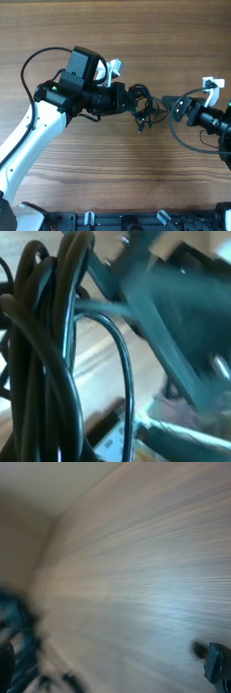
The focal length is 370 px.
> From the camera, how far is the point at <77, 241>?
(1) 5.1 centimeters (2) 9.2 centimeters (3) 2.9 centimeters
(2)
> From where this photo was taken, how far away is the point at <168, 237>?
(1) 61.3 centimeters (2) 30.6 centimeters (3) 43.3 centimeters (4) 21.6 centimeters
(1)
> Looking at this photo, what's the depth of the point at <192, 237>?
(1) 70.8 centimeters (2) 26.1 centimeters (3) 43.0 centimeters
(1)
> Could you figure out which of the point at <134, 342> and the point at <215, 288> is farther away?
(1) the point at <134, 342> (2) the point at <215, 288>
(1)
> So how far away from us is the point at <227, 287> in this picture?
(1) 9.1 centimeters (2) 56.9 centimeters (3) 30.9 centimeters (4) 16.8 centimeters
(4)
